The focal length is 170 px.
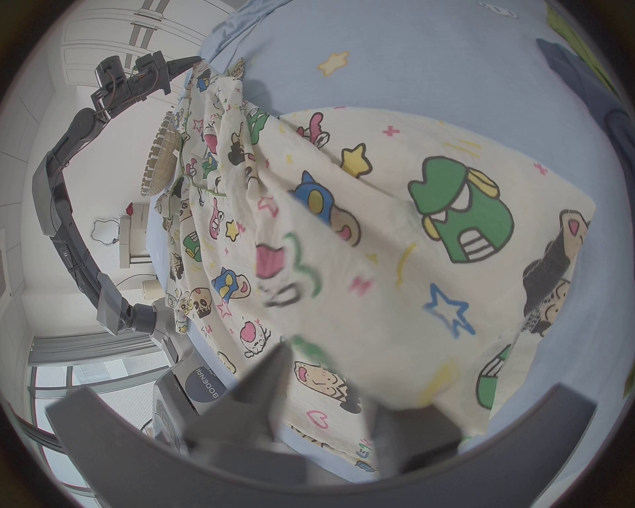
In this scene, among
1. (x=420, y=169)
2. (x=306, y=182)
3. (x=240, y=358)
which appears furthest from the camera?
(x=240, y=358)

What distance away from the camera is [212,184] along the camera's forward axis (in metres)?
0.199

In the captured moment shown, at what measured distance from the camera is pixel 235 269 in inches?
6.64

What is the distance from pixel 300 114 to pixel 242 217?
10.0cm

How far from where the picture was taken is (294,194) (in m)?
0.111

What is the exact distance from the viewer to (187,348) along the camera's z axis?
1.001 feet

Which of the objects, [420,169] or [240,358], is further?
[240,358]

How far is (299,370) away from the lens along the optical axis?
0.127m

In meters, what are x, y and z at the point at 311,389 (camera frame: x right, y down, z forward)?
(-0.005, 0.113, 0.121)

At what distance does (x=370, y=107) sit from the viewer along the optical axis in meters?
0.095

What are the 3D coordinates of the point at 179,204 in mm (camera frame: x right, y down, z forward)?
(-269, -98, 272)

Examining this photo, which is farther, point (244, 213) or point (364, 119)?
point (244, 213)

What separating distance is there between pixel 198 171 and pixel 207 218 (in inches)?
3.47

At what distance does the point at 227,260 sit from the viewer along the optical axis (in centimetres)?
17.9

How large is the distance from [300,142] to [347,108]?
40 mm

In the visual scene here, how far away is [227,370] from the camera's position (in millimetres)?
197

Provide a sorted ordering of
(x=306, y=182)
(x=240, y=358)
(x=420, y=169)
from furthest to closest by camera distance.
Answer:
(x=240, y=358) > (x=306, y=182) > (x=420, y=169)

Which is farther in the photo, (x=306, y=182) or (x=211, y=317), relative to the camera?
(x=211, y=317)

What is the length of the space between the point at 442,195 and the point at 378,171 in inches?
1.29

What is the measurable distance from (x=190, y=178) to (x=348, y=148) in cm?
26.9

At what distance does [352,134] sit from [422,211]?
0.194ft

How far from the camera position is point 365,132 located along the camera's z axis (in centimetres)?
8.1

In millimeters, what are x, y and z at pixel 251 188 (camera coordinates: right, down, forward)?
(-52, -53, 126)
